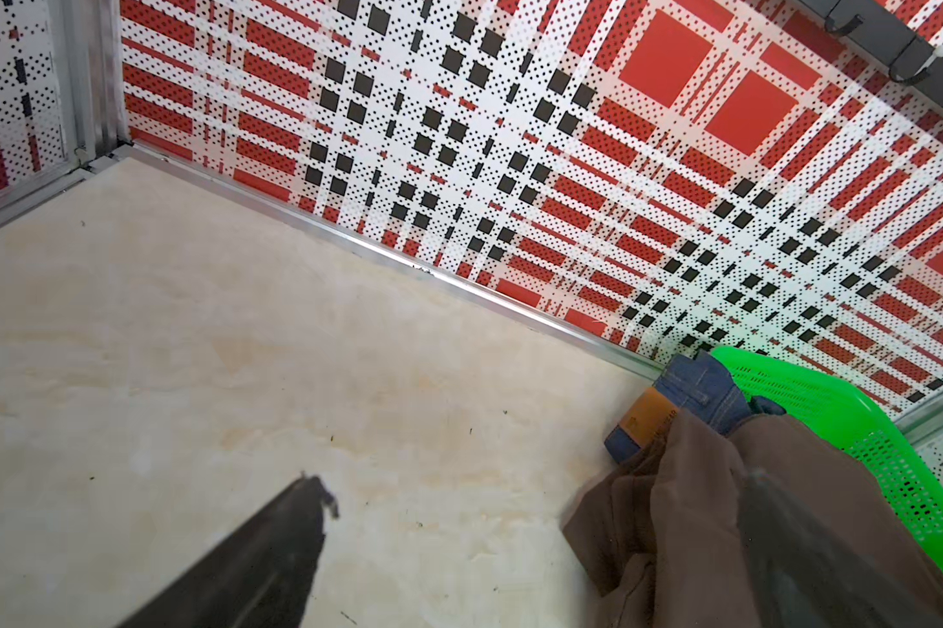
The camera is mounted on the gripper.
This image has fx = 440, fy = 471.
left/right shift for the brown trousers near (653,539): right 10.1 cm
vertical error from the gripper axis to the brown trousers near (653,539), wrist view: down 26.4 cm
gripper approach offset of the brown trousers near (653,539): 15.4 cm
